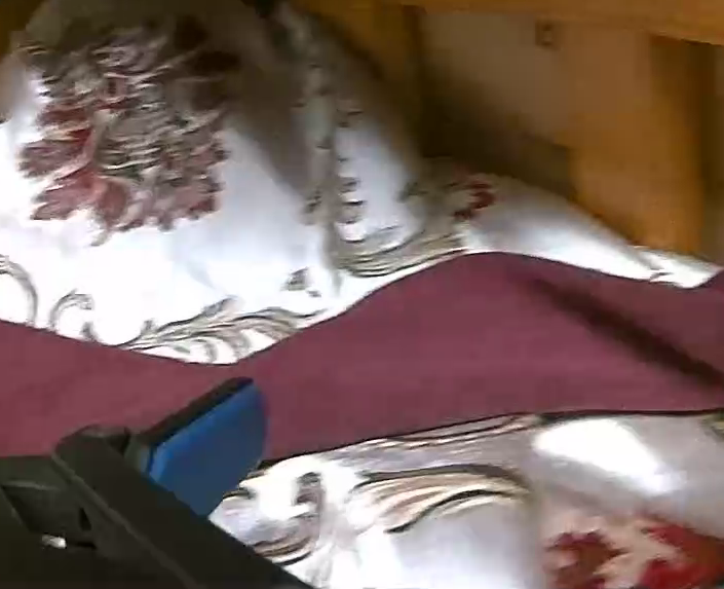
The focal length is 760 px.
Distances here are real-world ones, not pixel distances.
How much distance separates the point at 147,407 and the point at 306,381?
3.42 inches

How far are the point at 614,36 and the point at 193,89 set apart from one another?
261mm

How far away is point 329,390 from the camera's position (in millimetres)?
232

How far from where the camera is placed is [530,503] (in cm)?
16.0

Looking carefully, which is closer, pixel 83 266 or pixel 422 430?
pixel 422 430

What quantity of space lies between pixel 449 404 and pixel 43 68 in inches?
15.17

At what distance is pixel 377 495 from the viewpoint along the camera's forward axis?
17.9 centimetres

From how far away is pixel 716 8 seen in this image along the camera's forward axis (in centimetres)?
19.0

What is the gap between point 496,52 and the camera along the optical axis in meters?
0.334

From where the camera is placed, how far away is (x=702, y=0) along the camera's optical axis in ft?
0.633

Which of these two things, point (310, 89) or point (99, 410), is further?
point (310, 89)

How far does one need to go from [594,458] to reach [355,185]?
7.61 inches

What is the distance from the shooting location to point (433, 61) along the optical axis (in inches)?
15.08

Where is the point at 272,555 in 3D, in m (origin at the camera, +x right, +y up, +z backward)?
(-0.025, -0.067, -0.189)

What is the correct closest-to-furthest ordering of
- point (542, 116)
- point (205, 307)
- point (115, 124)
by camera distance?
1. point (542, 116)
2. point (205, 307)
3. point (115, 124)

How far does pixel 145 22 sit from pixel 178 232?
16.2 cm

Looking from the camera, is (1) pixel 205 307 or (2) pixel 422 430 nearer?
(2) pixel 422 430

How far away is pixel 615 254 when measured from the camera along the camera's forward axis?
0.848 ft

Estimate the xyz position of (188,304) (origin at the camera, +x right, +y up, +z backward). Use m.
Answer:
(-0.083, -0.006, -0.357)

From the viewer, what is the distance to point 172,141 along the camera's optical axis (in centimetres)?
41.6

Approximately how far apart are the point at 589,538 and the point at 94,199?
33.8cm

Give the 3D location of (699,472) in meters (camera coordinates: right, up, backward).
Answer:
(0.085, -0.048, -0.181)

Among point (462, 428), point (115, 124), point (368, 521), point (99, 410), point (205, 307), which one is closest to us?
point (368, 521)
